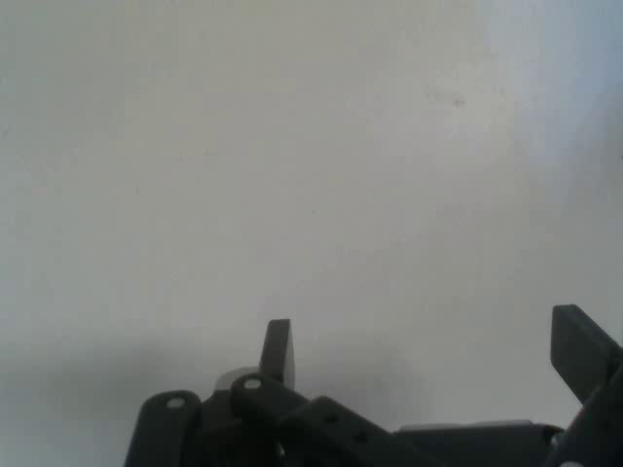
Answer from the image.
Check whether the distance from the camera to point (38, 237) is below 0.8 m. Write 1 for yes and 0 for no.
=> 1
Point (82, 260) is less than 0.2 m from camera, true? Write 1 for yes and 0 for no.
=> 0
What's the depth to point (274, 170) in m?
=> ~0.335 m
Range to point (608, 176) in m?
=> ~0.334 m
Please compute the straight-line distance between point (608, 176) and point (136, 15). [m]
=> ~0.279 m
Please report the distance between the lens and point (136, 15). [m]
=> ~0.331 m
